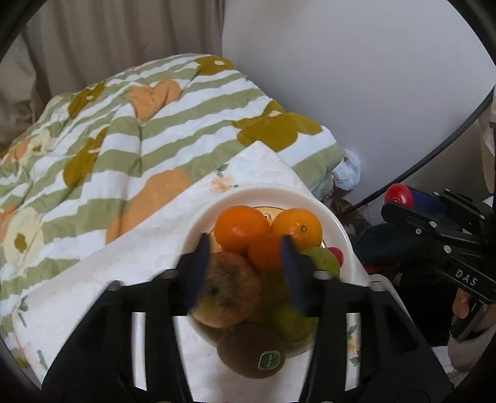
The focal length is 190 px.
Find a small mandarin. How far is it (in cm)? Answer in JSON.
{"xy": [263, 254], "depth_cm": 15.2}
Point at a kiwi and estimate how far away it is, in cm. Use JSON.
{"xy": [251, 350], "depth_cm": 10.5}
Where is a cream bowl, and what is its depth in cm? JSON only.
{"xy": [329, 214], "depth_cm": 21.7}
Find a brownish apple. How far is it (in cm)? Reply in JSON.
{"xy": [229, 291], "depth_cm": 13.2}
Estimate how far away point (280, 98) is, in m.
0.832
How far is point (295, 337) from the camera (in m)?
0.131
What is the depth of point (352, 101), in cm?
54.4
